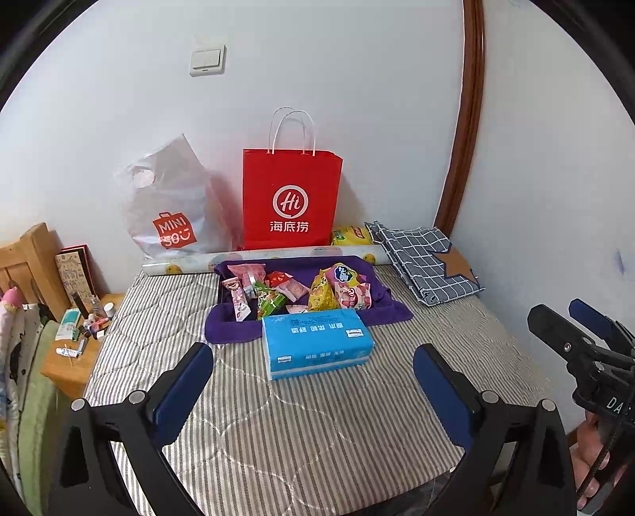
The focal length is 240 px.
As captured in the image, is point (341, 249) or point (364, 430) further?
point (341, 249)

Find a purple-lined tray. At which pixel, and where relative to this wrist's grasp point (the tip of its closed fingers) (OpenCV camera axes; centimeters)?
(230, 330), offset (-13.5, 5.4, 24.2)

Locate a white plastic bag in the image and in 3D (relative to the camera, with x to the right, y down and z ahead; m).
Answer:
[175, 206], at (-0.298, -0.147, 0.449)

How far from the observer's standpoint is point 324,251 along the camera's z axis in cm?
60.3

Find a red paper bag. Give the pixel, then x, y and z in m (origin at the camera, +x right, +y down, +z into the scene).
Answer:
[292,201], at (-0.051, -0.177, 0.562)

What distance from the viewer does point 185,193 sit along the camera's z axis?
0.444 metres

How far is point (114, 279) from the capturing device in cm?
65.1

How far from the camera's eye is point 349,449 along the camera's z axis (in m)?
0.251

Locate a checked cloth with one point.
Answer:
[425, 262]

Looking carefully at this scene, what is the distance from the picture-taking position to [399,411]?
30.2cm

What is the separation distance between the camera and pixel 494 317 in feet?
1.671

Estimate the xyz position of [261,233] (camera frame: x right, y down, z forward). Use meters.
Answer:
(-0.130, -0.106, 0.595)

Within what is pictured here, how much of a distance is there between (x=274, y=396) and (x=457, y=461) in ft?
0.939

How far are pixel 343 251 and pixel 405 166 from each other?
362 millimetres

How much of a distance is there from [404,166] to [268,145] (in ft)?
1.385

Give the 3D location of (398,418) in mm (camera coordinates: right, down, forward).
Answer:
(122, 205, 293)

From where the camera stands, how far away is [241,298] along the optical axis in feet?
1.430

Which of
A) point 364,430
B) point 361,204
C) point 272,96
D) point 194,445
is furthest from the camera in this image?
point 361,204

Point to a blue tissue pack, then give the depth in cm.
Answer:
[318,343], 33.1 cm

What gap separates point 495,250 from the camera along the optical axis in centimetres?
59.9

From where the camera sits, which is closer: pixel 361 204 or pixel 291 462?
pixel 291 462

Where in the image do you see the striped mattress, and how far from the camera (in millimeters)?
(318,429), 274 millimeters

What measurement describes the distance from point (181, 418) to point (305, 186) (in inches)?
21.49
